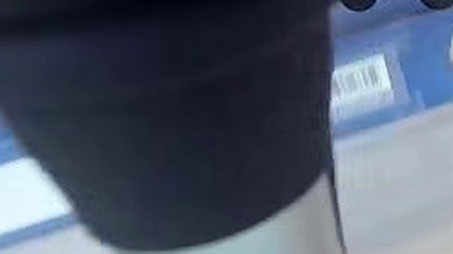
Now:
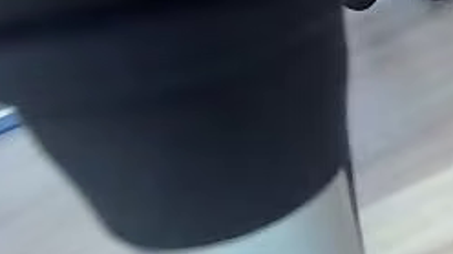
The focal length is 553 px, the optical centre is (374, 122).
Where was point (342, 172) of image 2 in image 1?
on the gripper
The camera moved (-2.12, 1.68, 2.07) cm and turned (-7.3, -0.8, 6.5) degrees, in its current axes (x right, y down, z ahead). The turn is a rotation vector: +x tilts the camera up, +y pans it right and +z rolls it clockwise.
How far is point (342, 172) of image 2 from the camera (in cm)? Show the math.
Match in image 1: it moves with the camera, so can't triangulate
Depth by eye ≈ 6.9 cm
